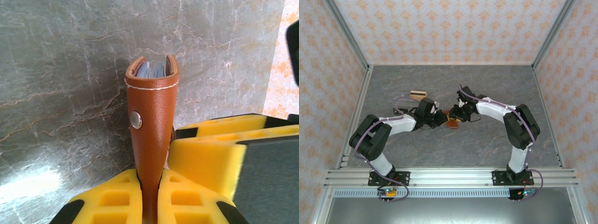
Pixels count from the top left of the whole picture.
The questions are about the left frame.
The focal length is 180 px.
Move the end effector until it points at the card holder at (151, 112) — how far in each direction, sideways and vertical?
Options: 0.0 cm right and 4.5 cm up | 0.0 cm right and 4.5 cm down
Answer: 0.0 cm right and 4.5 cm up
